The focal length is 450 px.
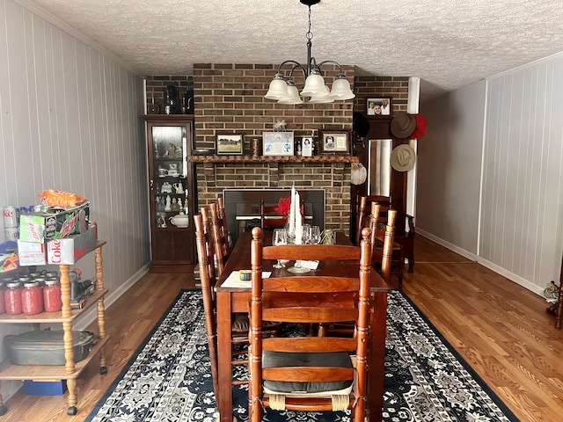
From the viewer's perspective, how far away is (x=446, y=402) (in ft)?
8.10

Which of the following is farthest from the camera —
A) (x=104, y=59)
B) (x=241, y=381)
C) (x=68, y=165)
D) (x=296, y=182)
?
(x=296, y=182)

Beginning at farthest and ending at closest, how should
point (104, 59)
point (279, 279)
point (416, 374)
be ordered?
point (104, 59), point (416, 374), point (279, 279)

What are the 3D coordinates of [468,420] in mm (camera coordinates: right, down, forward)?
(957, 1075, 2293)

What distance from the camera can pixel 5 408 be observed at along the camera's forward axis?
236 cm

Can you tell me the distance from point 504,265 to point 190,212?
12.2 ft

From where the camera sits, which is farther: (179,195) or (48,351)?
(179,195)

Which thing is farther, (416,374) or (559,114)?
(559,114)

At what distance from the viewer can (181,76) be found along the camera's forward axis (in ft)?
17.8

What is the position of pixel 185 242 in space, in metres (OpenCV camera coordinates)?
(-1.16, 0.37, 5.37)

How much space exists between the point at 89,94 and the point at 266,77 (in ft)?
6.07

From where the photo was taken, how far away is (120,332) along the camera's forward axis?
3453 millimetres

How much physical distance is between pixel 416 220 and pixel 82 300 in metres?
6.60

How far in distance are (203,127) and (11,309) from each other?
9.76 feet

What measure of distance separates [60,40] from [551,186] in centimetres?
447

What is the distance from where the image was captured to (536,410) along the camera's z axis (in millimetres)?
2396

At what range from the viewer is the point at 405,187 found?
19.0 feet

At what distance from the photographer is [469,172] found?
6102 millimetres

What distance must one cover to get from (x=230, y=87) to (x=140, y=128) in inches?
50.3

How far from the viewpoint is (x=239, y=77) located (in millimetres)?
4812

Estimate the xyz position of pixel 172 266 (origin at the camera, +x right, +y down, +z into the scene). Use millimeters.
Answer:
(-1303, 670, 5371)

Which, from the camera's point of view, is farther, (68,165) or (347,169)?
(347,169)

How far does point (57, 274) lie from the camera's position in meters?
2.56
